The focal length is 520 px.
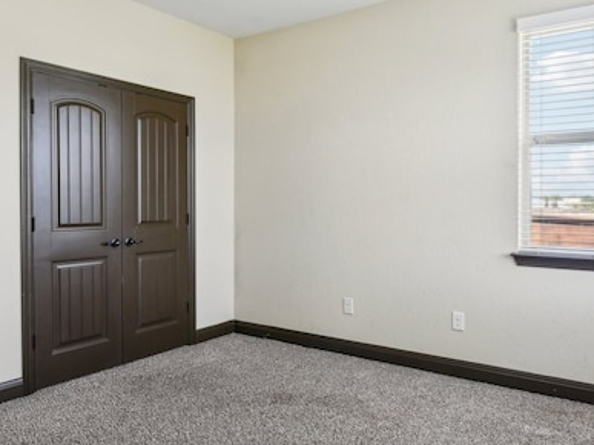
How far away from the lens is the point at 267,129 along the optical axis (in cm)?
446

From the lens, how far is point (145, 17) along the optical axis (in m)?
3.95

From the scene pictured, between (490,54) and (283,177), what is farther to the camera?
(283,177)

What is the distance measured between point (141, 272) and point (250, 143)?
1.43m

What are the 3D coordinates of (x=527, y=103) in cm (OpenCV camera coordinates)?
(144, -74, 310)

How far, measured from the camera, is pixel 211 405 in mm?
3056

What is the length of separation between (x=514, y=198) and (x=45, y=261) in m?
2.99

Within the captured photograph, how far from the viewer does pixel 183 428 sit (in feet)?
9.03

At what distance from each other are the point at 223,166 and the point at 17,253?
182cm

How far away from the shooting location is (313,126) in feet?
13.6

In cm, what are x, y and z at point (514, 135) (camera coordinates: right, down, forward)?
(137, -55, 313)

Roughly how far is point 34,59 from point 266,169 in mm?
1868

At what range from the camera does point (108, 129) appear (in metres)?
3.71

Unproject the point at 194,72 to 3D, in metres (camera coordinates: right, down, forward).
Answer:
(-0.84, -1.24, 4.33)

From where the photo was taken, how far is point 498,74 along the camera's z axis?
319 cm

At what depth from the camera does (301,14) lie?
400 centimetres

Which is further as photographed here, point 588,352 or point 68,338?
point 68,338

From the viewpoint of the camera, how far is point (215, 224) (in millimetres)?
4576

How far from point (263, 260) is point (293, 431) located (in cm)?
203

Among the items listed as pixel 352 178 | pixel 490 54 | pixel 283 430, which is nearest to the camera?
pixel 283 430

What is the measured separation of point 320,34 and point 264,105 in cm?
77

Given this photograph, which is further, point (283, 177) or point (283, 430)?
point (283, 177)

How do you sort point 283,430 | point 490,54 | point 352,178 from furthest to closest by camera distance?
point 352,178 → point 490,54 → point 283,430
